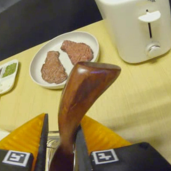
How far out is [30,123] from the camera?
0.395ft

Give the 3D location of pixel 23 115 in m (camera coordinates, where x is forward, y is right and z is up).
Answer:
(0.286, -0.133, -0.083)

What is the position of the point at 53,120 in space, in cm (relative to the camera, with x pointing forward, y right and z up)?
(25.8, -5.9, -7.8)

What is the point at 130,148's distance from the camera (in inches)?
3.18

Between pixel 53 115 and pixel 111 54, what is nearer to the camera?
pixel 53 115

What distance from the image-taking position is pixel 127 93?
235 millimetres

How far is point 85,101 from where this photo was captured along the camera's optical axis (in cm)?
8.7

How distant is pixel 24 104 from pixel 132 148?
11.18 inches

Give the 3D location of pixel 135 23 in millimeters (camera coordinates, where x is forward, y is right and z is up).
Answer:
(178, 79, 98)

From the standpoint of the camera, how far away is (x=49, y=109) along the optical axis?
0.903ft

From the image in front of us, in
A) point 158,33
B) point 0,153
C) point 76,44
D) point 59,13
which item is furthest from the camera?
point 59,13

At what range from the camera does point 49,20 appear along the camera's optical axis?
1.537 feet

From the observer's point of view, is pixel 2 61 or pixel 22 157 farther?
pixel 2 61

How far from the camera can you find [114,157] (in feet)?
0.240

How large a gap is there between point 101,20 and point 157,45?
0.247 metres

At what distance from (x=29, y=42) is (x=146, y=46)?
482mm

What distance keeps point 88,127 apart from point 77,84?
6.1 centimetres

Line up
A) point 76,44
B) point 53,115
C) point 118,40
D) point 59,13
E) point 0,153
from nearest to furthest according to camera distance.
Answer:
point 0,153, point 118,40, point 53,115, point 76,44, point 59,13

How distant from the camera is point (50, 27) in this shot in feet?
1.614

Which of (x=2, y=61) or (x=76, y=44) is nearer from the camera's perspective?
(x=76, y=44)

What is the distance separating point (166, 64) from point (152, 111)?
0.344ft

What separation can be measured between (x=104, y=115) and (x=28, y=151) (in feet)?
0.530

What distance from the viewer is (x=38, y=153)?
0.262 feet
